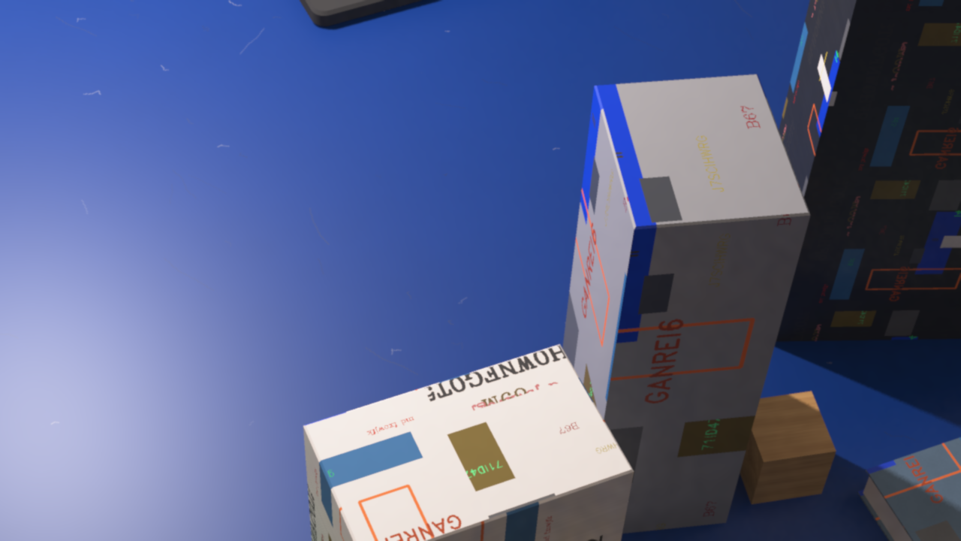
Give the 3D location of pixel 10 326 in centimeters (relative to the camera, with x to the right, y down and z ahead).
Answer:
(-23.7, 2.8, 83.1)

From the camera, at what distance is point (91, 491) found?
76.8 centimetres

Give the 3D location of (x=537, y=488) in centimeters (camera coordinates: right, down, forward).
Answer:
(2.0, 7.7, 58.6)

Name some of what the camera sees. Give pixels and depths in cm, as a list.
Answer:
- box (682,283): 63.1 cm

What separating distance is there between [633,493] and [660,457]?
2.8 cm

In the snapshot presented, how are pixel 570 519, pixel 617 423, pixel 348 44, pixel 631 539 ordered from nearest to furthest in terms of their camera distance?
pixel 570 519, pixel 617 423, pixel 631 539, pixel 348 44

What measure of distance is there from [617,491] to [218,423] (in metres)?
0.265

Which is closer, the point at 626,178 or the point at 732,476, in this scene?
the point at 626,178

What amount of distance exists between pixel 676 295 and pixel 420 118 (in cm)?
34.0

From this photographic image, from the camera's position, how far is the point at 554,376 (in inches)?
24.37

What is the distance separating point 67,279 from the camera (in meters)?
0.854

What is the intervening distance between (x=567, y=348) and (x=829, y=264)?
0.139 m

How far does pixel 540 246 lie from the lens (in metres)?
0.881

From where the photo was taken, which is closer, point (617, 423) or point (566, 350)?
point (617, 423)

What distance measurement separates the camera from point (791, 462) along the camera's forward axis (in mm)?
756

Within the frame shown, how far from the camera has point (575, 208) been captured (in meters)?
0.901

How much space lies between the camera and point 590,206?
682mm

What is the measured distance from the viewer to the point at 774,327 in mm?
660
